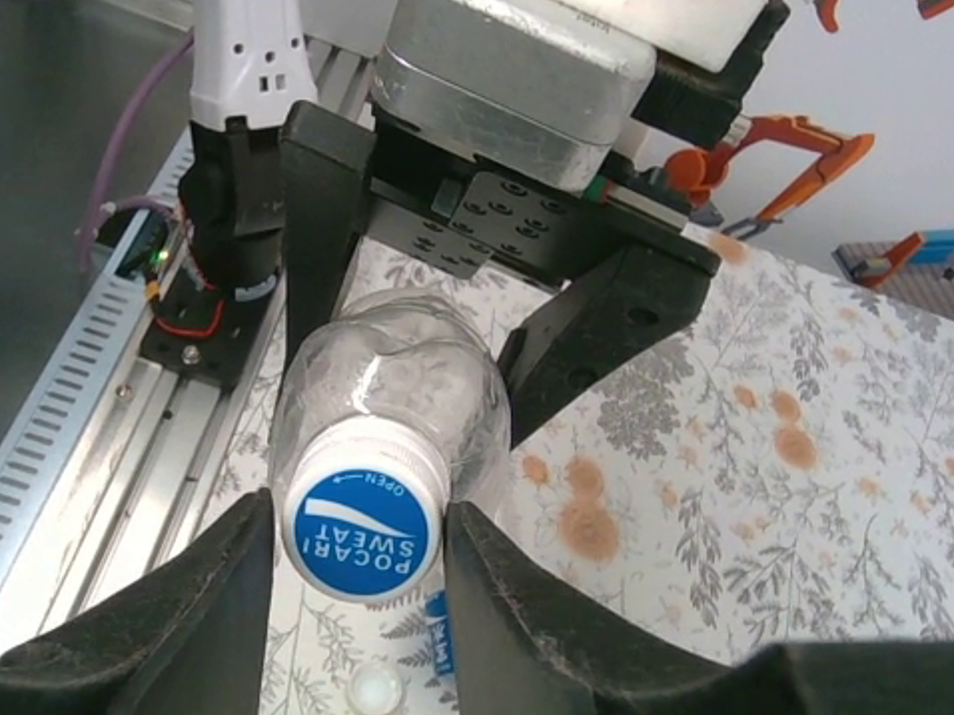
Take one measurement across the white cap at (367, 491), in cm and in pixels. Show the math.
Physical size ≈ 3.5 cm
Endpoints: (346, 600), (382, 418)
Apparent size = sqrt((382 - 346)^2 + (600 - 418)^2) = 186 px
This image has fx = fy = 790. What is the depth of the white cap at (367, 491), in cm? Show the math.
Distance from the camera = focal length * physical size / apparent size = 790 * 3.5 / 186 = 14.9 cm
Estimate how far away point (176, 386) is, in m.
0.531
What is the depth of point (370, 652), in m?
0.470
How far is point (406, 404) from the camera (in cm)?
16.7
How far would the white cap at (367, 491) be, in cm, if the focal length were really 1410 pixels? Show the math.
Distance from the camera = focal length * physical size / apparent size = 1410 * 3.5 / 186 = 26.5 cm
